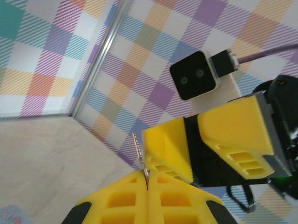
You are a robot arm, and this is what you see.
How long would a straight line from pixel (78, 151) to pixel (223, 102) be, in centimeters? A rough figure will do. Leave out the unit.
Answer:
58
How much more depth does pixel (78, 151) have than pixel (173, 198), in centimeters? A rough figure will do. Leave out the unit.
Answer:
57
Figure out whether pixel (105, 143) or pixel (223, 102) is nearer the camera.
Answer:
pixel (223, 102)
